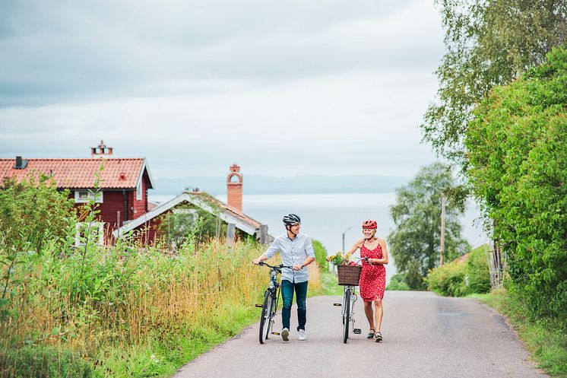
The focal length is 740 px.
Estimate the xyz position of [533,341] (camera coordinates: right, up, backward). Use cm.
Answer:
(391, -237, -1155)

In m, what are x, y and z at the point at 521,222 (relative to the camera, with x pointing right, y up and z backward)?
(3.86, -0.54, -12.01)

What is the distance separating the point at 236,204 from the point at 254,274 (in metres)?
31.8

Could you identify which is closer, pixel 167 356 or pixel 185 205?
pixel 167 356

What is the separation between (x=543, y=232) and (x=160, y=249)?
778cm

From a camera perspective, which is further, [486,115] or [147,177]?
[147,177]

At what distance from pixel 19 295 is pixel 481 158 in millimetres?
10236

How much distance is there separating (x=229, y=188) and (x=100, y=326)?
125 feet

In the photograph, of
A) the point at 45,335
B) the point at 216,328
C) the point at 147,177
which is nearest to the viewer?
the point at 45,335

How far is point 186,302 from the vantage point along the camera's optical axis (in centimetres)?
1188

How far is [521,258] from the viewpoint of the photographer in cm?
1241

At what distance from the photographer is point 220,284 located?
14.9 m

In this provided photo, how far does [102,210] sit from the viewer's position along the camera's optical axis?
4884 centimetres

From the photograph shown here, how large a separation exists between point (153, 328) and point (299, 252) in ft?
8.40

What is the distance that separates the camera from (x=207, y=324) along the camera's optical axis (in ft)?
40.2

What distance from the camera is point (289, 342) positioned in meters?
11.6

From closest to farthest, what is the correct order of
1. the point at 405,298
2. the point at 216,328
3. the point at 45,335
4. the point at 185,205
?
the point at 45,335
the point at 216,328
the point at 405,298
the point at 185,205

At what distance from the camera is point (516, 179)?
12.8 m

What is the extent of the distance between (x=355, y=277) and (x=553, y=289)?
3.49 meters

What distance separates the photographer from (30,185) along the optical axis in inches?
837

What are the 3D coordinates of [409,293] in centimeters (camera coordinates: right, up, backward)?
(648, -540, -3812)

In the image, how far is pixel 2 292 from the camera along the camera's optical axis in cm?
848

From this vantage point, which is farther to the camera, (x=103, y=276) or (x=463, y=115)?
(x=463, y=115)
